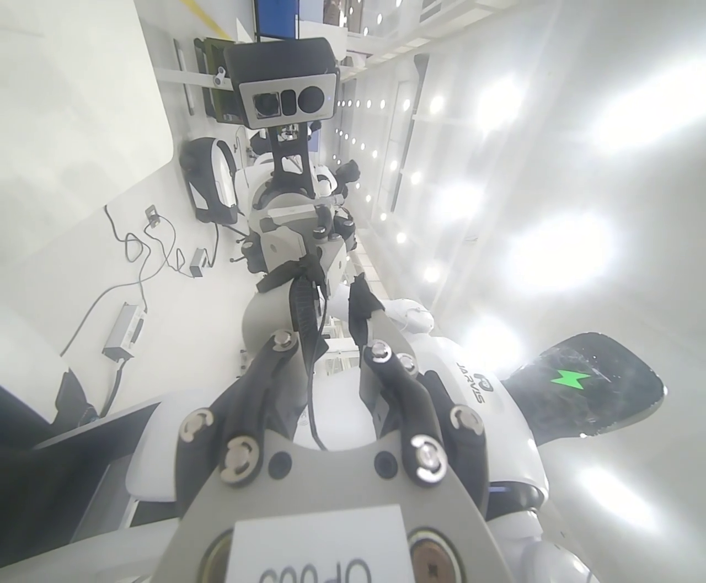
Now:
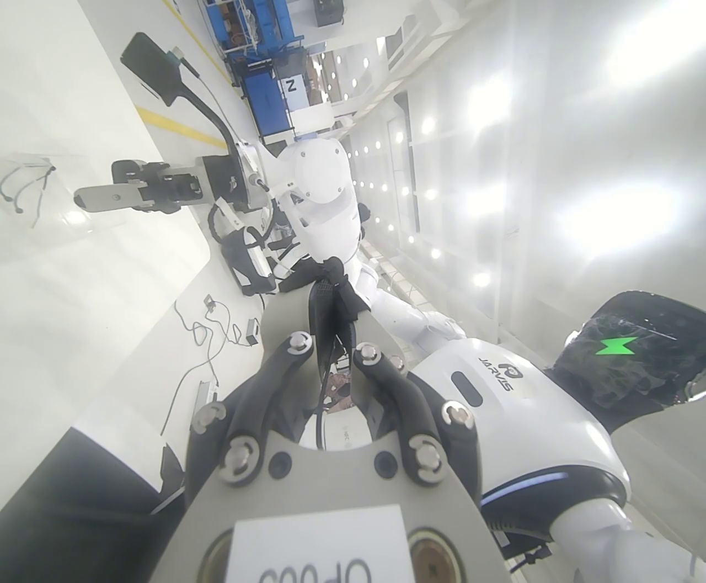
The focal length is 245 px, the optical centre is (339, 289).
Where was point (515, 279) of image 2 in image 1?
[460, 282]
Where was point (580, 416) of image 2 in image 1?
[526, 434]
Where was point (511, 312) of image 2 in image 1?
[446, 310]
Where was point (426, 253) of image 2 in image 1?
[392, 234]
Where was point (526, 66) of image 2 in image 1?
[545, 81]
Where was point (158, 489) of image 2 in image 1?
[50, 420]
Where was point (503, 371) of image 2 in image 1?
[477, 381]
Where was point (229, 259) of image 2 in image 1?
[187, 171]
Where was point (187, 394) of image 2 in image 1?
[104, 316]
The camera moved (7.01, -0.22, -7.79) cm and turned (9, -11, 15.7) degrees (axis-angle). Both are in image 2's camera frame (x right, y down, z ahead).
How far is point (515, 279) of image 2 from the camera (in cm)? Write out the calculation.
Match in image 1: (460, 282)
Lens distortion: small
Without the rotation = (460, 282) rotated by (-9, 11, -15.7) degrees = (522, 278)
Shift in x = 522 - 515 = 7 px, too small to triangulate
Depth by eye ≈ 415.8 cm
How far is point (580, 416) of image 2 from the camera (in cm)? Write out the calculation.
Match in image 1: (526, 434)
Lens distortion: small
Without the rotation = (526, 434) rotated by (-9, 11, -15.7) degrees = (698, 447)
Shift in x = 698 - 580 = 118 px
Pixels from centre = 698 - 339 = 359 px
Depth = (focal length * move right - pixels from centre * move ahead) / shift = (245 * 7.01 - 359 * (-7.79)) / 118 = (1717.45 - (-2796.61)) / 118 = 4514.06 / 118 = 38.3 cm
